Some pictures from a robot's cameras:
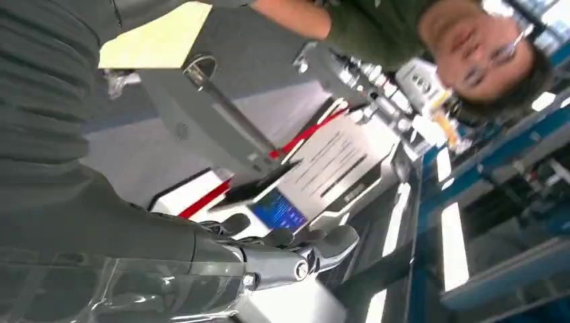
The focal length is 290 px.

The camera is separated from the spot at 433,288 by 2.8 m.
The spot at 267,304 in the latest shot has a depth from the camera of 3.4 m.
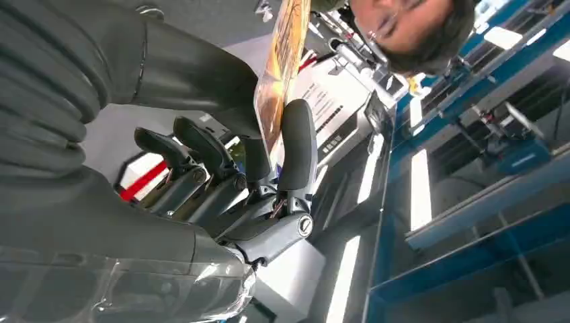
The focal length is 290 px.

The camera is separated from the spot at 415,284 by 2.1 m.
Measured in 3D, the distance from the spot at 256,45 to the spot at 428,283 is 3.5 m.
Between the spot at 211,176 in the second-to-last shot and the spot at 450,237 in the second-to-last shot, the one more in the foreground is the spot at 450,237 in the second-to-last shot.
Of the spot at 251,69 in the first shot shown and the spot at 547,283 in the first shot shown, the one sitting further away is the spot at 251,69 in the first shot shown.
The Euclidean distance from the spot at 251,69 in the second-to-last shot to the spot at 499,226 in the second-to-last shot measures 2.9 m.
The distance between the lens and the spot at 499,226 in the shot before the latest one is 2.9 m.
